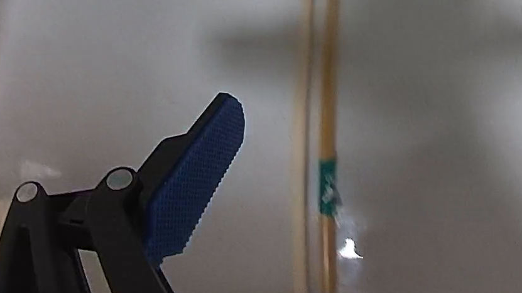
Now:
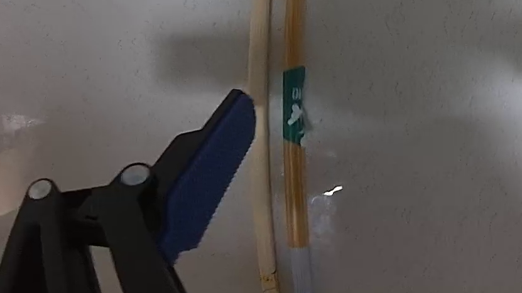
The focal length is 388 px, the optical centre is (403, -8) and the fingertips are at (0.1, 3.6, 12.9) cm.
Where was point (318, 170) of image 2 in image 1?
[347, 235]
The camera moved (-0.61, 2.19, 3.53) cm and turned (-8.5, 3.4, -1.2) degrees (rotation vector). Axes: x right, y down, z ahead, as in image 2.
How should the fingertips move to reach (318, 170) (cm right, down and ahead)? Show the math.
Same point in image 1: (347, 235)
Lens distortion: too large to triangulate
Depth by eye ≈ 13.3 cm
Right of the camera ≈ -3.2 cm
Down from the camera ≈ 6.8 cm
Offset = (right, down, depth) - fingertips = (-3.2, 6.8, 13.3) - (0.1, 3.6, 12.9) = (-3.3, 3.2, 0.4) cm
Between the fingers? no
